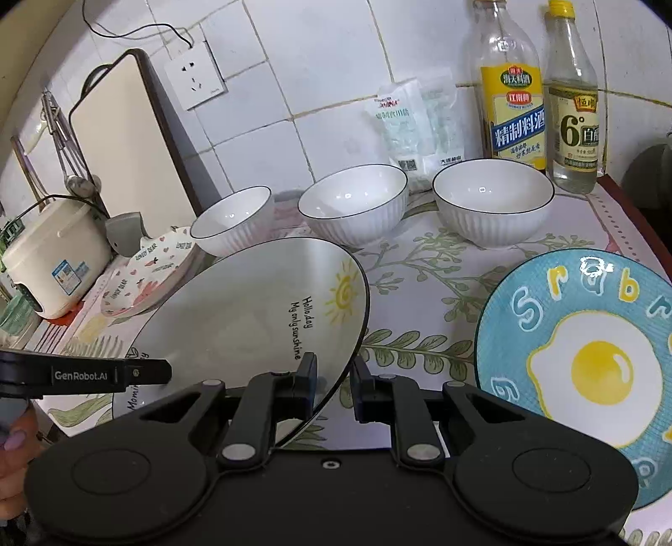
Tell me: the spot at (466,127) or the spot at (507,315), which is nearer the camera?
(1) the spot at (507,315)
(2) the spot at (466,127)
(1)
How far into the scene is the spot at (129,78), counting from the camera?
(1) 34.6 cm
(2) 71.5 cm
(1)
What distance separates the spot at (215,393) from the camera?
(1) 33.6 cm
(2) 8.2 cm
(3) 4.0 cm
(4) 16.6 cm
(2)
Depth estimate for the spot at (235,124), please.
(1) 29.8 cm
(2) 42.2 cm
(3) 21.1 cm
(4) 14.9 cm
(2)
